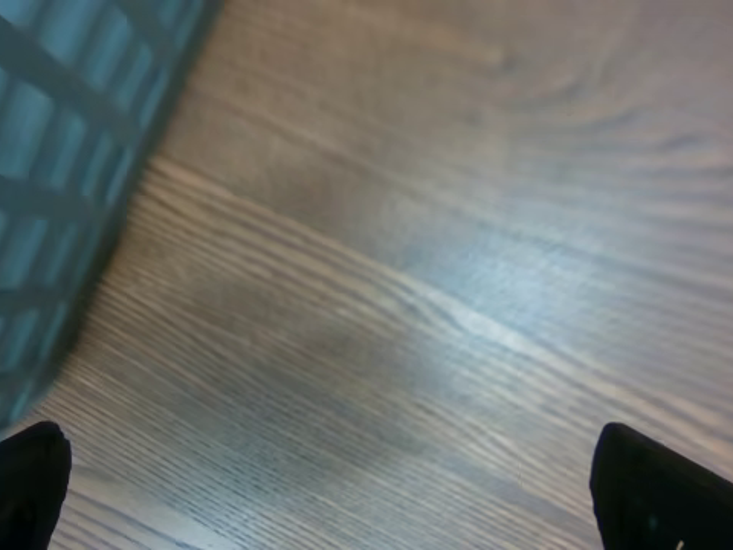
- Estimate how far the surface at (17, 329) lies from the surface at (252, 462) in the physical scene. (Unit: meters) Just the number.
= 0.129
- Which one is less deep in the scene, the surface at (715, 367) or the surface at (17, 329)?
= surface at (17, 329)
- Depth of the surface at (252, 462) from the viewer? (Unit: meters) Just the number.
= 0.249
- The surface at (411, 40) to the surface at (616, 168), how far? (Unit: meters) Just the number.
= 0.120
- How far are the surface at (715, 367) and the surface at (597, 86) from each other? (Unit: meters) Just the number.
= 0.148
- The surface at (665, 78) is how far from the camera? (Unit: meters) Just the number.
= 0.256
- Is the surface at (597, 86) at less than 0.5 m from the camera? (yes/no)
= Yes
